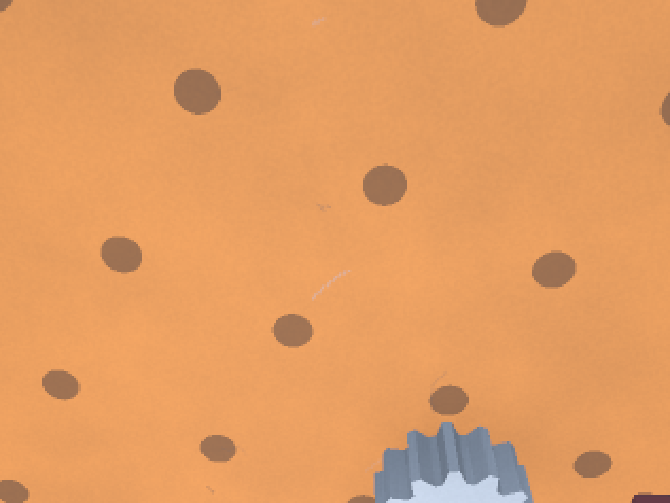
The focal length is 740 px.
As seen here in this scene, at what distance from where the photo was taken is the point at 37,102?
126mm

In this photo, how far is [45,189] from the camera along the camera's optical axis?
13.5cm

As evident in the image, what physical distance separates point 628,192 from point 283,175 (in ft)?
0.202

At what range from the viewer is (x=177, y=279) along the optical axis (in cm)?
14.4

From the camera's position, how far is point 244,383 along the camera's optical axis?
157 millimetres

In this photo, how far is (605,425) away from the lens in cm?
16.1

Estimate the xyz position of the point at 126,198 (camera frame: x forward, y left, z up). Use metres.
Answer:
(0.136, 0.038, 0.010)

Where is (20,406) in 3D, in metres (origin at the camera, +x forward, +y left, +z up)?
(0.162, 0.068, -0.033)

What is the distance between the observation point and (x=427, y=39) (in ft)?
0.394

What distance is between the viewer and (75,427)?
0.540 ft

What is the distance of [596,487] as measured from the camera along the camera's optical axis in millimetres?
170
